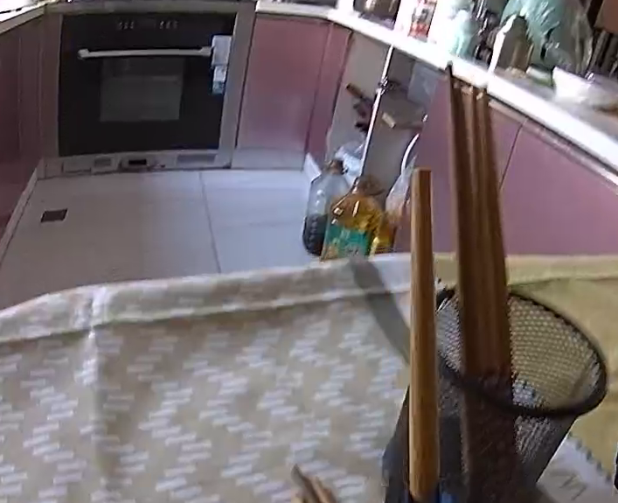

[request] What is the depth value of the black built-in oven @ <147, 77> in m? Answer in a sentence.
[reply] It's about 2.19 meters away.
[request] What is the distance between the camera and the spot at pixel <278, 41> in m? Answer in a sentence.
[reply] I'd say 2.25 meters.
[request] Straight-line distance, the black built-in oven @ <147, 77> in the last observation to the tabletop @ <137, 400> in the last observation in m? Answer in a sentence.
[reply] The distance is about 2.17 meters.
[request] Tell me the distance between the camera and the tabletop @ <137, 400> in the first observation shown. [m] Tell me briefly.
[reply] 0.29 meters.
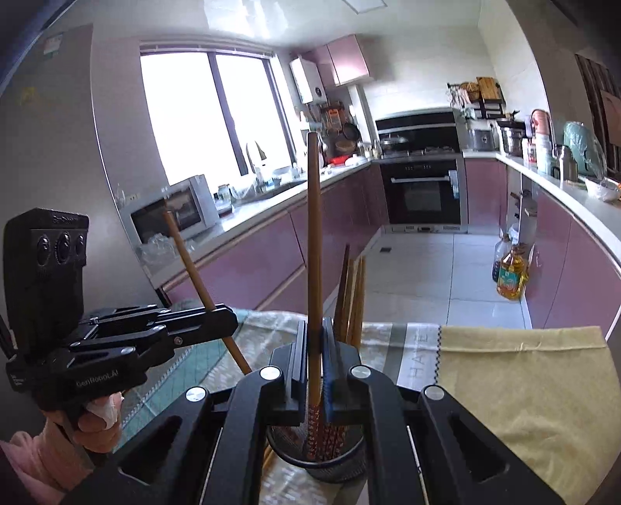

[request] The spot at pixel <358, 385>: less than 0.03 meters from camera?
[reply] No
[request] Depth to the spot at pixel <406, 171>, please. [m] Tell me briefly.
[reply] Close to 1.97 meters.
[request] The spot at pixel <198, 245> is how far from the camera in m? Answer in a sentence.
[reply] I'd estimate 0.77 meters.
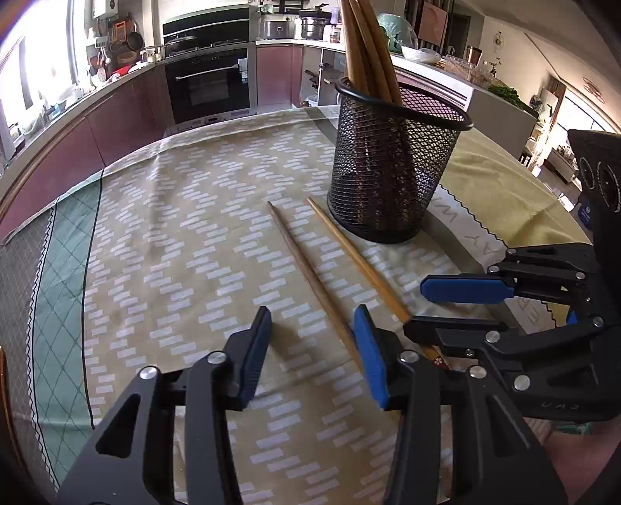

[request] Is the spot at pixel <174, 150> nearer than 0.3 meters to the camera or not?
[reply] Yes
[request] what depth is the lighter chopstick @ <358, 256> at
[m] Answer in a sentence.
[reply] The depth is 0.16 meters.
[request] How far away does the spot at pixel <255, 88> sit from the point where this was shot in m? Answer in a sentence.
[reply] That's 1.82 meters.
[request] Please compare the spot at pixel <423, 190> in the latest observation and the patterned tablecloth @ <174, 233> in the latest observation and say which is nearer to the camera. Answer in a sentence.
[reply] The spot at pixel <423, 190> in the latest observation is nearer the lens.
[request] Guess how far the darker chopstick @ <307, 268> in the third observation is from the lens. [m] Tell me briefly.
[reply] Roughly 0.15 meters from the viewpoint.
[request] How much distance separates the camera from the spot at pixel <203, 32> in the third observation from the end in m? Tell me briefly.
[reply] Maybe 2.15 meters.
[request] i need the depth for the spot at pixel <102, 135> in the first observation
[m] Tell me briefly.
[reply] Somewhere near 2.26 meters.
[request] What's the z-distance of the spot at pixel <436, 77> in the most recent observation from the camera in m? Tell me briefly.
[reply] Looks like 0.54 meters.
